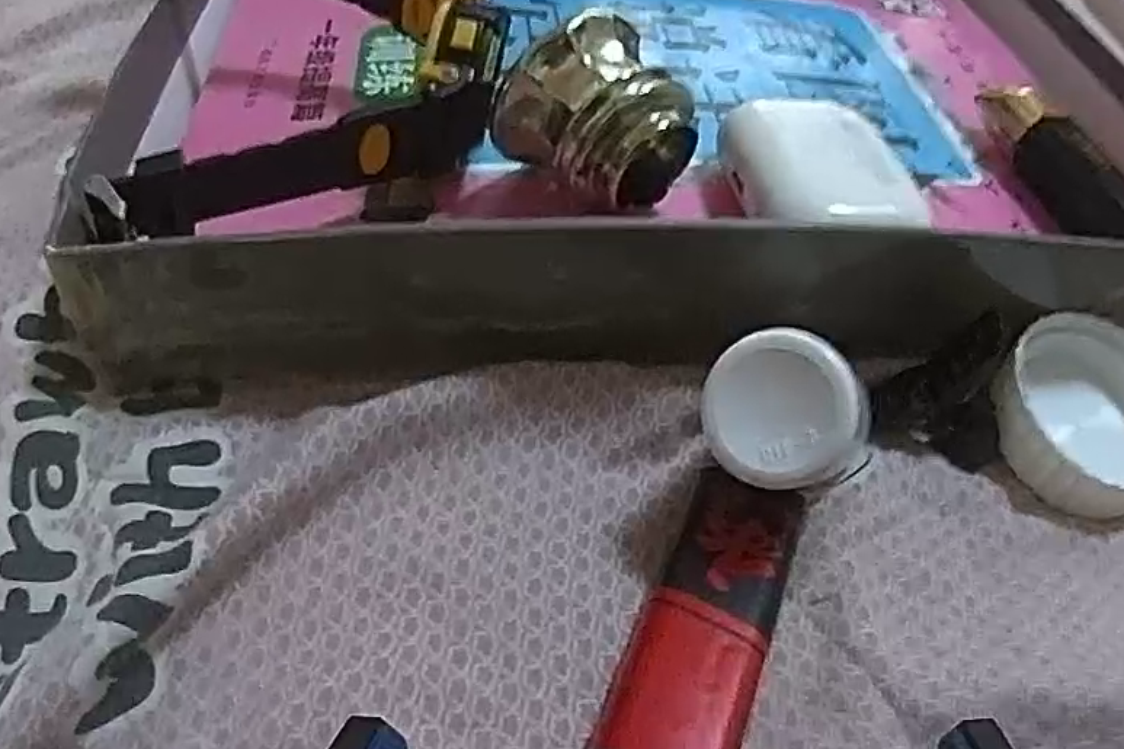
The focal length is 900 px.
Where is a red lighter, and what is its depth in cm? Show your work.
Pixel: (704, 663)
Opposite edges: (625, 646), (757, 693)
Size in pixels = sqrt((757 - 625)^2 + (693 - 646)^2) = 140 px
Actual size ≈ 2.4 cm
Depth = focal length * actual size / size in pixels = 900 * 2.4 / 140 = 15.4 cm
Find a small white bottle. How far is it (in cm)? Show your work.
Pixel: (784, 416)
Opposite edges: (701, 409), (870, 409)
Size in pixels = 870 - 701 = 169 px
Actual size ≈ 2.9 cm
Depth = focal length * actual size / size in pixels = 900 * 2.9 / 169 = 15.4 cm
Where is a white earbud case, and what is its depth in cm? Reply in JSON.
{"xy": [820, 162], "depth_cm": 19.7}
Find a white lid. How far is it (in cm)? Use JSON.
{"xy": [1089, 416], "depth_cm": 20.6}
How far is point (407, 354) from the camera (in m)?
0.174
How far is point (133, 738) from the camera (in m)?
0.123
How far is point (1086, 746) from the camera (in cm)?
15.7
